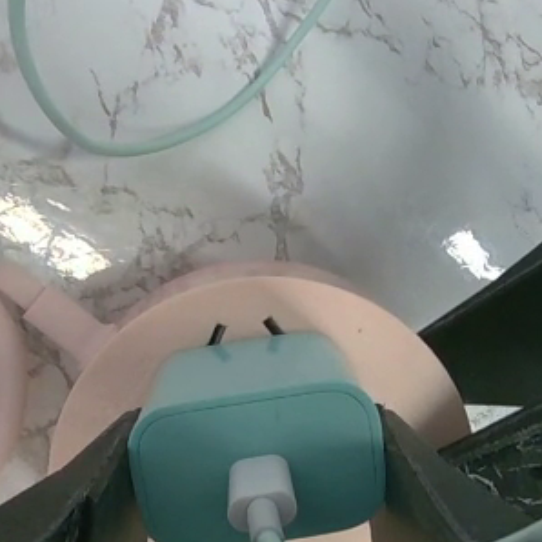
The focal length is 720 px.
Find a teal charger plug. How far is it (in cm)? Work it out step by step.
Location: (264, 397)
Endpoints: (131, 460), (381, 421)
Size in pixels = √((381 - 131)² + (460 - 421)²) = 253 px
Real size ≈ 4.3 cm
Distance = focal length · real size / size in pixels = 720 · 4.3 / 253 = 12.2 cm
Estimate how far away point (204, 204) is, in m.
0.200
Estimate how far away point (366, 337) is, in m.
0.160
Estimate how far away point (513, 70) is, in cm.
25.2
